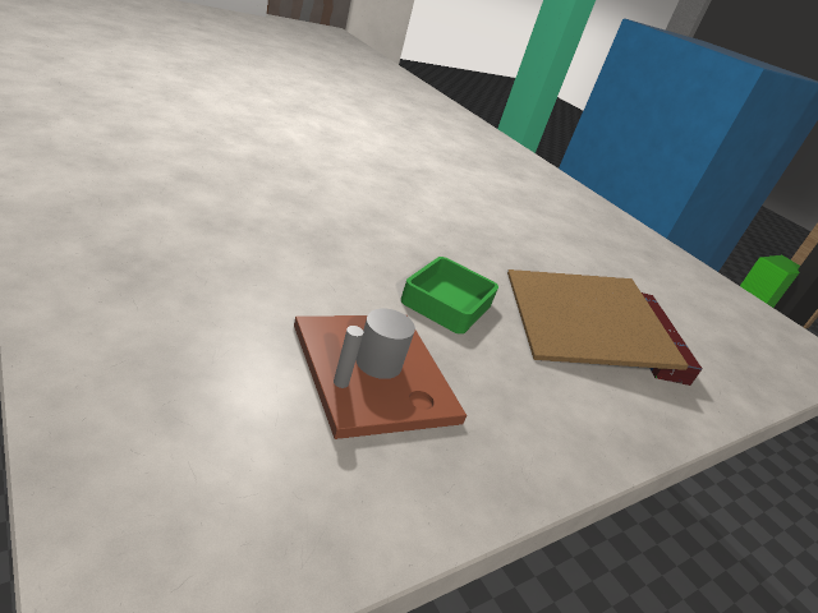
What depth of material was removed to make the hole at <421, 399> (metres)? 0.005
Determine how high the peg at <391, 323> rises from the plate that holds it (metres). 0.041
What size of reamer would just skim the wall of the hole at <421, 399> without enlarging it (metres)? 0.020
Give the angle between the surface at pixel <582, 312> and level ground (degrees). 10
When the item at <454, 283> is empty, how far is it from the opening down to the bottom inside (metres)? 0.020
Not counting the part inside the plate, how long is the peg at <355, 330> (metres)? 0.050
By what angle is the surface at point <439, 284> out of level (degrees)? 0
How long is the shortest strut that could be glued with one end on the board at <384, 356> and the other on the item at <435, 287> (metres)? 0.027
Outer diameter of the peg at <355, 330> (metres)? 0.012
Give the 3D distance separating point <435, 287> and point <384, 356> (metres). 0.180
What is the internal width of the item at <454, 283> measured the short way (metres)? 0.066
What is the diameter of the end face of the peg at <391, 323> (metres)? 0.039
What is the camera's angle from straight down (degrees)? 58
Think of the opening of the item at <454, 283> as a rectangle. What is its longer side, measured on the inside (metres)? 0.077
